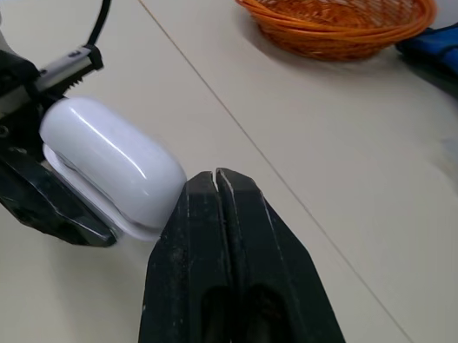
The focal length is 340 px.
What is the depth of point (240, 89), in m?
0.420
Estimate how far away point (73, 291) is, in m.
0.245
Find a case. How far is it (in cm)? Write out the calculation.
Location: (112, 160)
Edge pixels: (83, 200), (136, 128)
Span in pixels = sqrt((136 - 83)^2 + (200 - 128)^2) = 89 px
Actual span ≈ 2.6 cm
Depth = focal length * actual span / span in pixels = 340 * 2.6 / 89 = 9.9 cm
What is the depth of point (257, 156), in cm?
34.7
